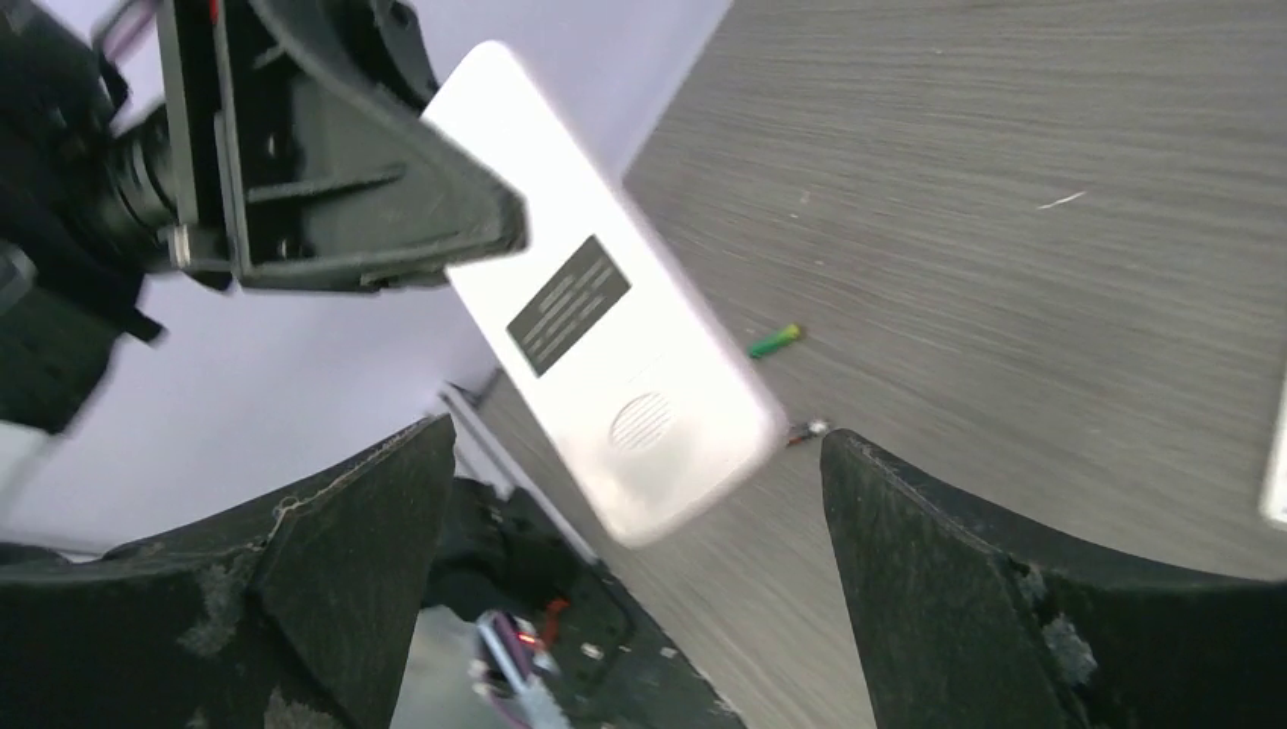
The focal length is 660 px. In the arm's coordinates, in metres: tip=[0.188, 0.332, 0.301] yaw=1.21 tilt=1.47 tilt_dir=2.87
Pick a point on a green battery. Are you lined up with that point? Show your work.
Green battery: pixel (792, 330)
Spot straight below the gripper: (661, 455)
Gap right in the picture ≈ -0.080 m (measured parallel to the ground, though from here the point appears right of the landing spot)
Gap up in the picture ≈ 0.212 m
Picture right, in the arm's axes = (cos(yaw), sin(yaw)) = (cos(1.21), sin(1.21)) = (0.353, 0.936)
Picture up, in the arm's axes = (-sin(yaw), cos(yaw)) = (-0.936, 0.353)
Move = gap right * picture right + gap up * picture up = -0.080 * (0.353, 0.936) + 0.212 * (-0.936, 0.353) = (-0.227, 0.000) m
Target = tip + move = (0.188, 0.332) + (-0.227, 0.000) = (-0.039, 0.332) m
Length of the move = sqrt((-0.227)^2 + 0.000^2) = 0.227 m
Lined up (within 0.02 m)? 0.227 >= 0.02, so no
